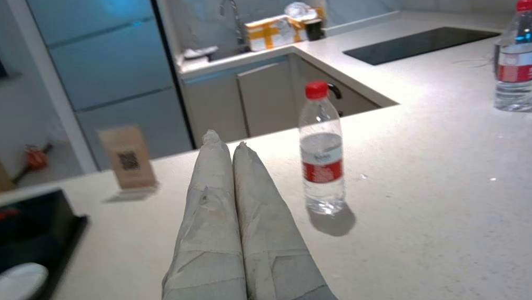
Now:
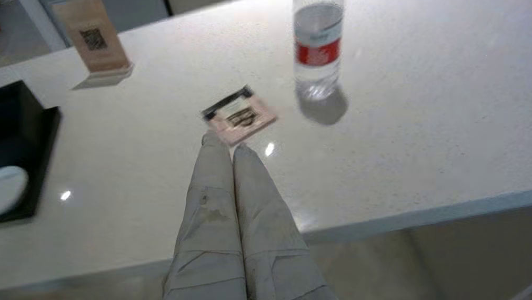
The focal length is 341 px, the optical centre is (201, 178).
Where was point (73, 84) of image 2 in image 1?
[105, 197]
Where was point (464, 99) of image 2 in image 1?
[468, 215]
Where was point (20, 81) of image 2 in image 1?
[60, 191]
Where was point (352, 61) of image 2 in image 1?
[357, 183]
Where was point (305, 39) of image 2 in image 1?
[310, 158]
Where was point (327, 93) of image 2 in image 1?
[335, 209]
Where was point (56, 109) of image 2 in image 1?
[85, 218]
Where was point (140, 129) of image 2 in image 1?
[159, 236]
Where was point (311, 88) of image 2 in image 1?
[320, 203]
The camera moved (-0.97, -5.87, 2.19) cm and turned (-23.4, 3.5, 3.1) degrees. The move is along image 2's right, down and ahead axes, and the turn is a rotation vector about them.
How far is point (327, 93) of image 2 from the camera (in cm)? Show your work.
Same point in image 1: (335, 209)
Lens distortion: small
Without the rotation = (335, 209) rotated by (23.4, -3.5, -3.1) degrees = (315, 60)
Parallax in y = 60 - 93 = -33 px
Pixels from centre = 60 - 178 = -118 px
Depth = (focal length * move down - pixels from centre * move ahead) / parallax = (341 * (-5.87) - (-118) * 2.19) / (-33) = (-2001.67 - (-258.42)) / (-33) = -1743.25 / (-33) = 52.8 cm
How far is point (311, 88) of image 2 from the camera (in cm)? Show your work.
Same point in image 1: (320, 203)
Lens distortion: small
Without the rotation = (320, 203) rotated by (23.4, -3.5, -3.1) degrees = (300, 54)
Parallax in y = 54 - 88 = -34 px
Pixels from centre = 54 - 178 = -124 px
Depth = (focal length * move down - pixels from centre * move ahead) / parallax = (341 * (-5.87) - (-124) * 2.19) / (-34) = (-2001.67 - (-271.56)) / (-34) = -1730.11 / (-34) = 50.9 cm
